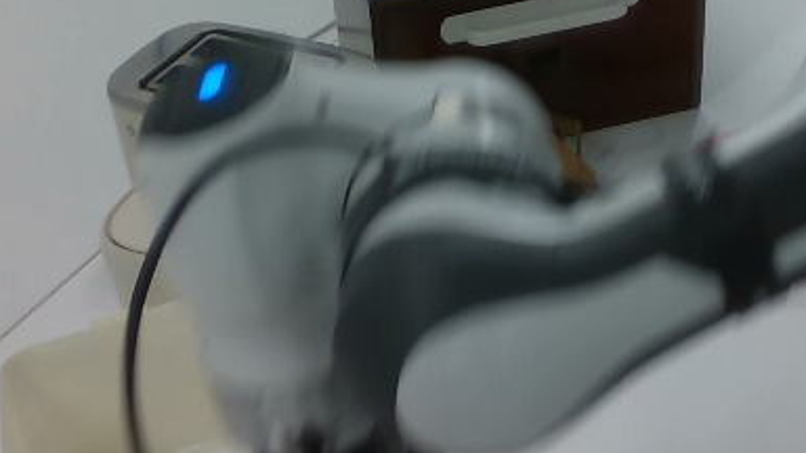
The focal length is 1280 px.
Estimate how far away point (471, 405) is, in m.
0.45
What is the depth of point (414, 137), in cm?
51.6
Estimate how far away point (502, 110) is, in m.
0.53
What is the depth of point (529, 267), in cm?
44.2
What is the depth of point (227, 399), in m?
0.58
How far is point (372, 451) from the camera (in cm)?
60.2
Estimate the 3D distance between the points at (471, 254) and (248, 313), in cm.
13.3
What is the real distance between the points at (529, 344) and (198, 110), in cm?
16.2
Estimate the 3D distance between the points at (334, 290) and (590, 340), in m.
0.14
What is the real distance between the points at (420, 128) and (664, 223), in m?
0.12
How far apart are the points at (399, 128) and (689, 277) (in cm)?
13.7
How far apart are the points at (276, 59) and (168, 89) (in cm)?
4.9
